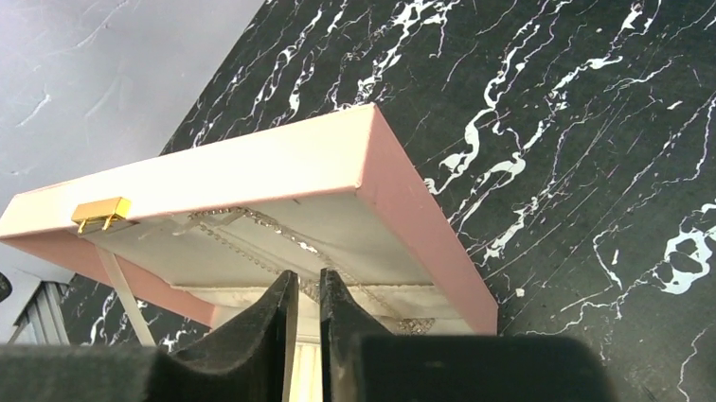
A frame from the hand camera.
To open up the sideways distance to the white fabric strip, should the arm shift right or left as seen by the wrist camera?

Right.

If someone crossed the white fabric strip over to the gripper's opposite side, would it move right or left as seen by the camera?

Right.

